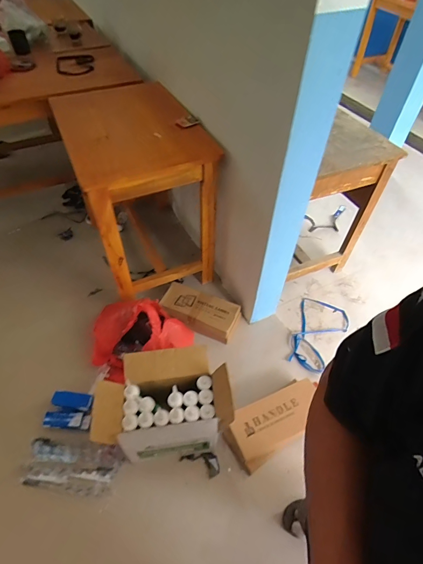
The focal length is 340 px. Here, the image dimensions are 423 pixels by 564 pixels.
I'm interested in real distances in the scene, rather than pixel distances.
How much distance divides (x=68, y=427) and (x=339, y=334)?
1227 millimetres

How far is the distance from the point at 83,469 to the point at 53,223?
1363 millimetres

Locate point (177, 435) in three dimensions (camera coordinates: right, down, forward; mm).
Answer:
(-104, 469, 1028)

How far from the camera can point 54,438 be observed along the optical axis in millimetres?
1230

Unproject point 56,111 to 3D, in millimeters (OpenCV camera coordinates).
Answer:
(-599, -661, 1304)

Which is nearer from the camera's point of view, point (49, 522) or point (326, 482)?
point (326, 482)

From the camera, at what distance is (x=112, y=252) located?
4.312 ft

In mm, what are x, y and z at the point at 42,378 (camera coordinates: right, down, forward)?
(-697, 397, 1392)

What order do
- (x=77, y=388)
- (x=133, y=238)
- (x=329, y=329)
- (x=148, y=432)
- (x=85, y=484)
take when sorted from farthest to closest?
1. (x=133, y=238)
2. (x=329, y=329)
3. (x=77, y=388)
4. (x=85, y=484)
5. (x=148, y=432)

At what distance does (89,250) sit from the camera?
185.9 cm

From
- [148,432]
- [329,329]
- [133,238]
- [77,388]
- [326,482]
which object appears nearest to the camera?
[326,482]

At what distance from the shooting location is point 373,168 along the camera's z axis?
1329mm

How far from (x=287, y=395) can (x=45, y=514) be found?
3.163ft

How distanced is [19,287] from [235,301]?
48.32 inches

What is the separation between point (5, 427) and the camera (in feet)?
4.242

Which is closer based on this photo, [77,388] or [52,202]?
[77,388]

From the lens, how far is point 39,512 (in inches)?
46.70

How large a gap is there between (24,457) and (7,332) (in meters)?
0.780

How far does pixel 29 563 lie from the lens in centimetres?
110.2

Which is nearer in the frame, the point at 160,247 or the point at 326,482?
the point at 326,482

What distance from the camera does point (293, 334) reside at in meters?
1.583

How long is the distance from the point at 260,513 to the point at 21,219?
6.388ft

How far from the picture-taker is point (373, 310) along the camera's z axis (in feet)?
5.672
